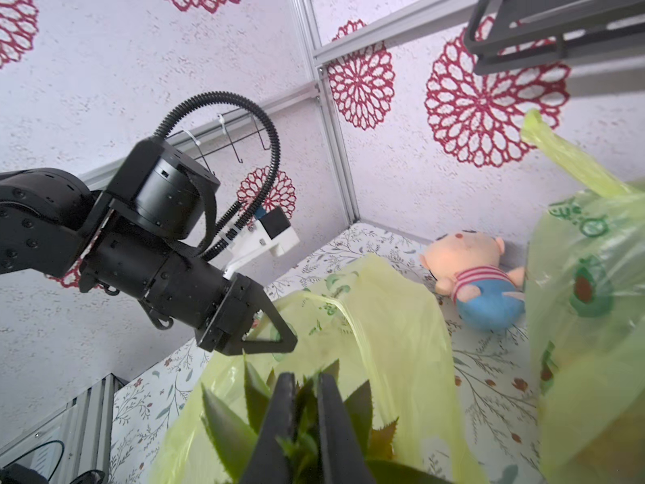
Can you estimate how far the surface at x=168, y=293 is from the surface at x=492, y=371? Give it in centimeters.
41.8 cm
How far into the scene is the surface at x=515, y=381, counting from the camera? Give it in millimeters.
372 mm
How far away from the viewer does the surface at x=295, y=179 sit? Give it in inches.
29.3 in
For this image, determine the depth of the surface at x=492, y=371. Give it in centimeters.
38.9 cm
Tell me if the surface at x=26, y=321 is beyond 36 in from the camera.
nope
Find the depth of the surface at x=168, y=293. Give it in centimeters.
22.3 cm
